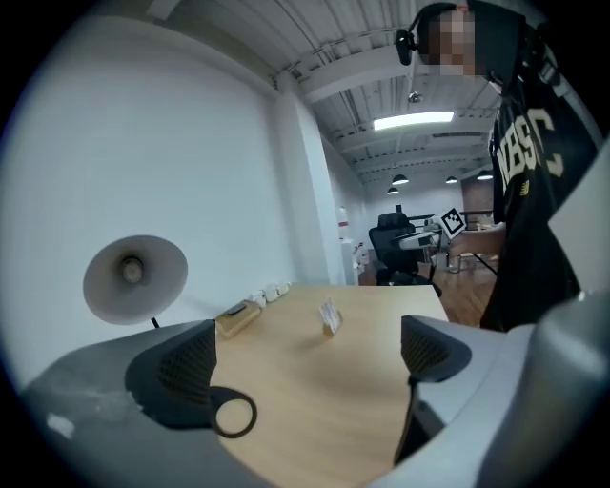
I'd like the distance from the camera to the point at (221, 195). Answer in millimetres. Maybe 696 mm.
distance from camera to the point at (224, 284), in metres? 0.688 m.
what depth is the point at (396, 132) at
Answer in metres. About 2.108 m from the camera.
